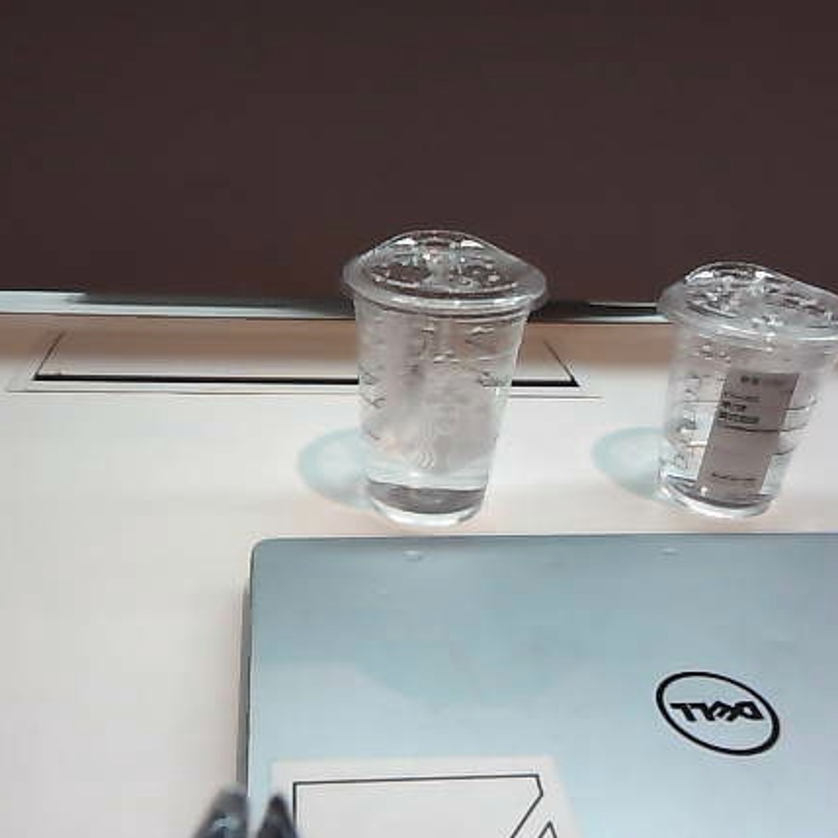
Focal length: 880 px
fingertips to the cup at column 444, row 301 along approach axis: 312 mm
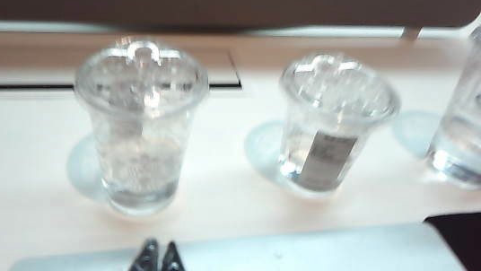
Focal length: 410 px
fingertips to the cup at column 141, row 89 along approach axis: 189 mm
